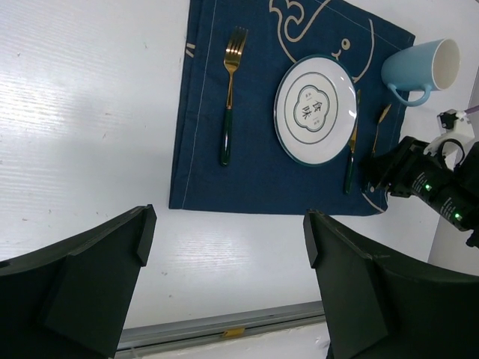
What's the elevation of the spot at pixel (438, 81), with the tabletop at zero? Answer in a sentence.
It's 3.6 in up.
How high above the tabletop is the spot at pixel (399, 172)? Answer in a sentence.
It's 4.0 in up.
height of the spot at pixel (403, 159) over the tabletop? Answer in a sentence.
It's 4.1 in up.
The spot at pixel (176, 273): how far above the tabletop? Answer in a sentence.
It's 0.0 in up.
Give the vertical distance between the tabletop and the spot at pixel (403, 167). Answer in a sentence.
It's 4.2 in up.
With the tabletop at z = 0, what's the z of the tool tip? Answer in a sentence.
The tips are 10.6 in up.
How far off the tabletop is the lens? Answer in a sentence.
The camera is at 15.6 in.
